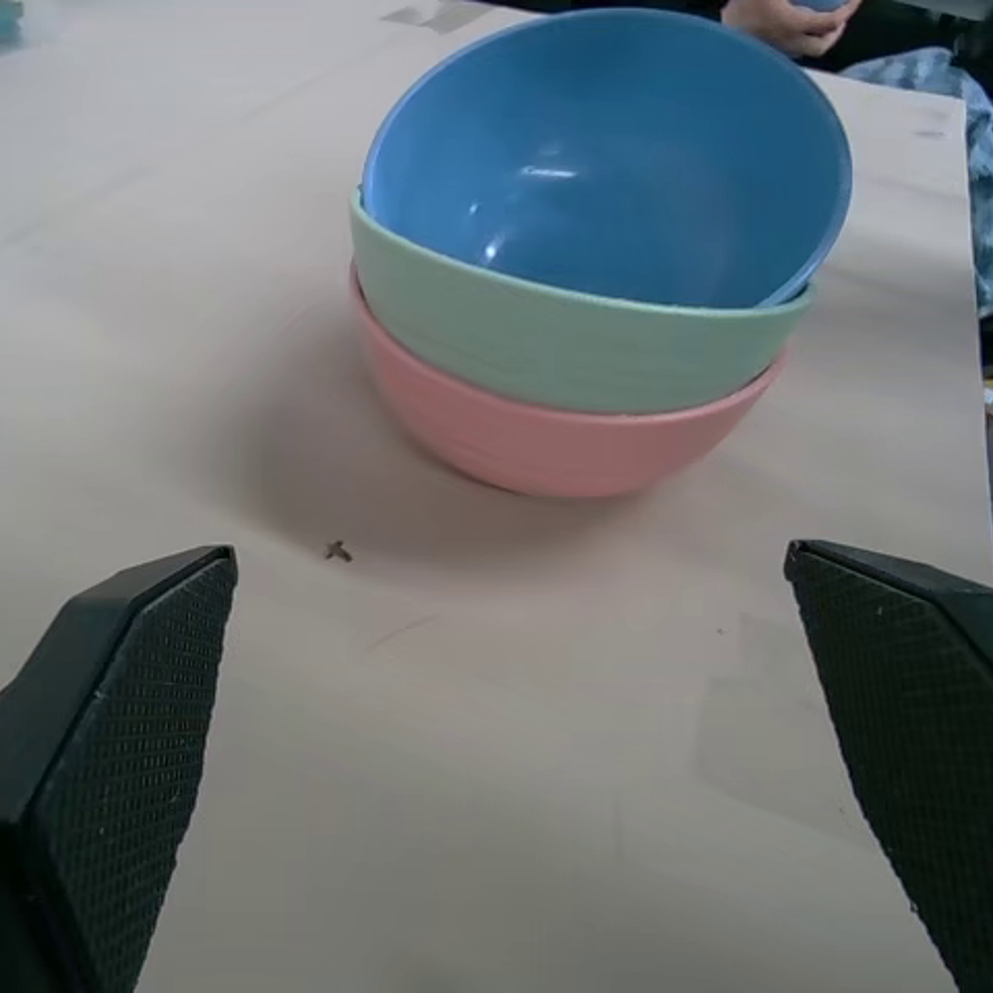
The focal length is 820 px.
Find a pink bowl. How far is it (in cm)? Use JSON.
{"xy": [543, 439], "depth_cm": 20.3}
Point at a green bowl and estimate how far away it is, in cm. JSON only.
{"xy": [543, 332], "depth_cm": 18.3}
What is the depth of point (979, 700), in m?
0.067
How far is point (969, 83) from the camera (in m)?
0.866
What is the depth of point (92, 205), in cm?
37.7
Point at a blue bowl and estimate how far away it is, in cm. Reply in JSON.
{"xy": [615, 156], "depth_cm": 27.3}
